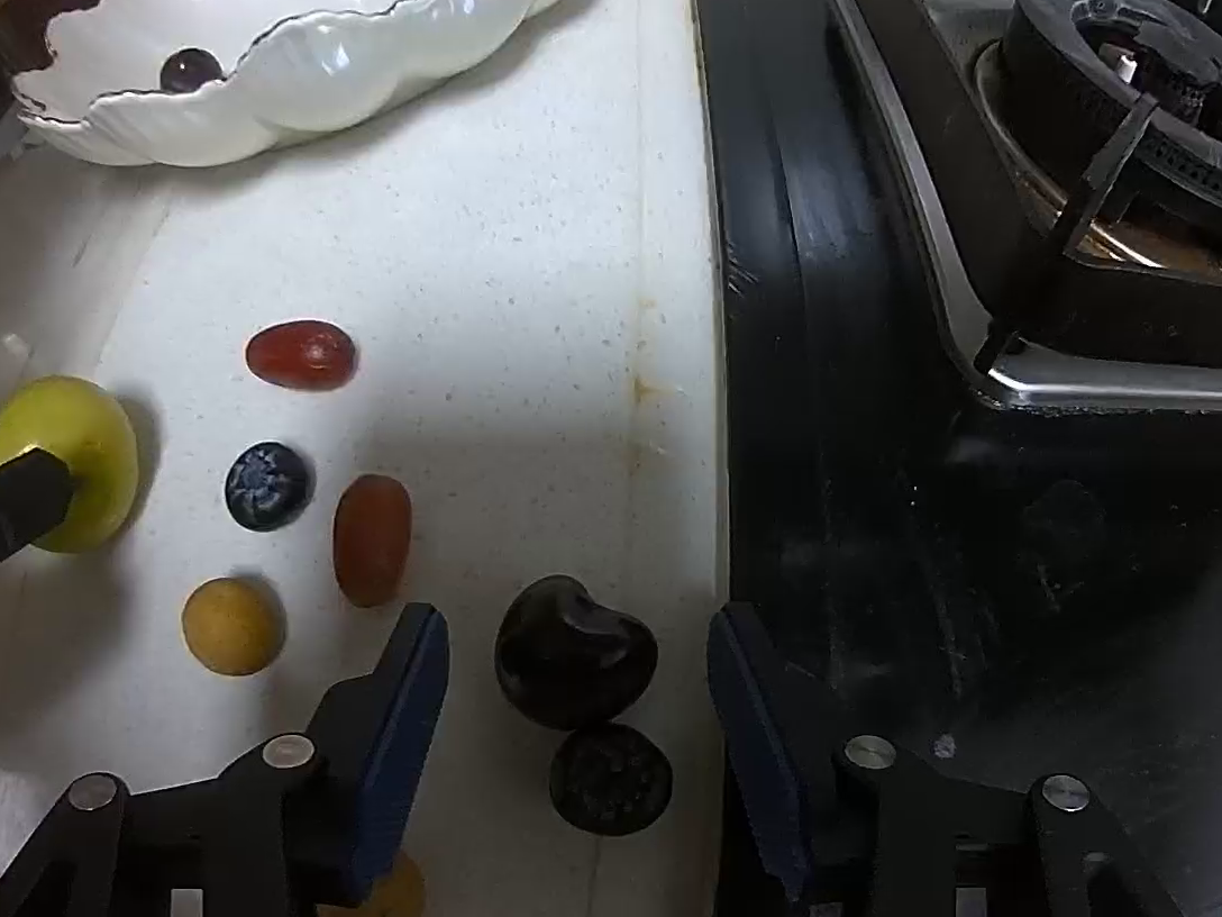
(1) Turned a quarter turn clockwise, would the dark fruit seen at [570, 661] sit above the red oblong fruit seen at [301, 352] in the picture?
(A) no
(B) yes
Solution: (A)
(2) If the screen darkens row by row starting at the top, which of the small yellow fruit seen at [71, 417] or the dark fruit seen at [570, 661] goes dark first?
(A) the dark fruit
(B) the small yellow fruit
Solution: (B)
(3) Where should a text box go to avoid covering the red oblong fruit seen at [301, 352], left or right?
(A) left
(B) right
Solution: (B)
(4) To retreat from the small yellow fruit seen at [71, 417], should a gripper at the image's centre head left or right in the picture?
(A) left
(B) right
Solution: (B)
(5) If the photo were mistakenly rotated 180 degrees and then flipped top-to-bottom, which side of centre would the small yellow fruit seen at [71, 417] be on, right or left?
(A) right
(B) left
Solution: (A)
